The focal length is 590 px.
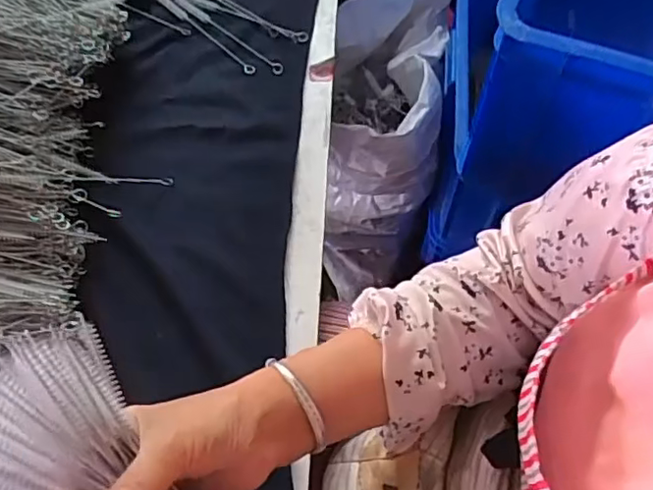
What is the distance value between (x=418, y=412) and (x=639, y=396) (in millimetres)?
141

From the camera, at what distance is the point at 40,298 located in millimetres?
438

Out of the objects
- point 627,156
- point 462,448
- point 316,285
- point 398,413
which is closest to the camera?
point 627,156

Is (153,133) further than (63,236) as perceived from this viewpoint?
Yes

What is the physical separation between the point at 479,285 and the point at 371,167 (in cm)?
53.2

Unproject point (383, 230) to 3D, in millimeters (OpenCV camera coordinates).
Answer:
(104, -24, 1110)

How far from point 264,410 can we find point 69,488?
0.340 feet

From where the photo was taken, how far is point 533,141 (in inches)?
27.59

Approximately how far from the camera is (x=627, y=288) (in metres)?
0.264

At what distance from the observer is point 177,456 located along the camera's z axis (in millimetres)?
287

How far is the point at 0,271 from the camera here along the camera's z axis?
439mm

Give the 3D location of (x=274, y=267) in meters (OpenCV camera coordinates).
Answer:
(-0.045, 0.020, 0.499)

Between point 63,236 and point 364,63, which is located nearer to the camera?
point 63,236

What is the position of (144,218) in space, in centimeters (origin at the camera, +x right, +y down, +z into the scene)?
(-16.0, -2.2, 51.6)

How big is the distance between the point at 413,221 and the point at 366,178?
0.226 m

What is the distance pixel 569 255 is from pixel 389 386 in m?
0.126

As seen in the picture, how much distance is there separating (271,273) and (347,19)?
0.554 metres

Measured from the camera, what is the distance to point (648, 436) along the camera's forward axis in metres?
0.236

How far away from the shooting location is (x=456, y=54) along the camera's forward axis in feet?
3.013

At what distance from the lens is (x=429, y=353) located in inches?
13.78

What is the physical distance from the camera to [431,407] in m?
0.361

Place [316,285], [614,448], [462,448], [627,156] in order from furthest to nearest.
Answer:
[316,285] → [462,448] → [627,156] → [614,448]

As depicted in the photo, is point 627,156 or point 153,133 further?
point 153,133
